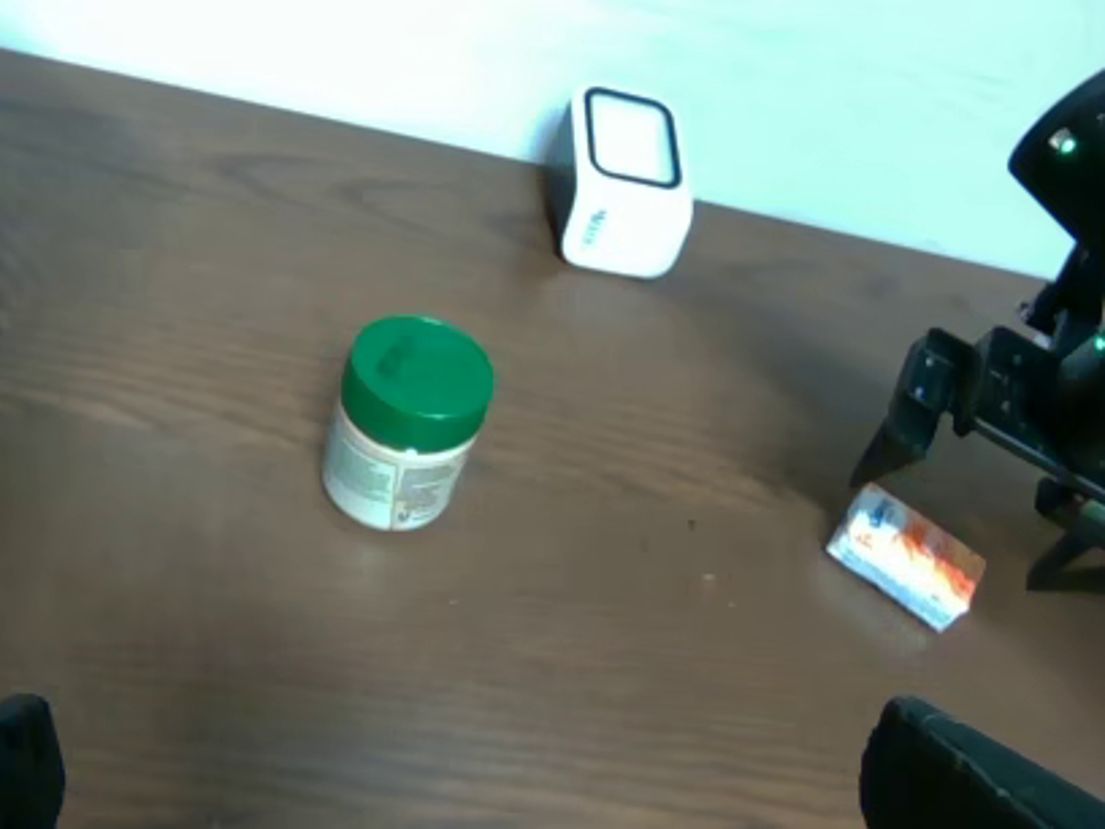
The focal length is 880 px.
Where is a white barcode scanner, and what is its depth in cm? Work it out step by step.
Location: (621, 201)
Edges: (620, 93), (620, 272)
Apparent size = 272 - 93 = 179 px
True size ≈ 13.1 cm
Distance from the camera = focal length · true size / apparent size = 880 · 13.1 / 179 = 64.4 cm
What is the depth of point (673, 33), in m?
0.649
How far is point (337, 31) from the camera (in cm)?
63.1
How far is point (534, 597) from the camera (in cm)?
42.5
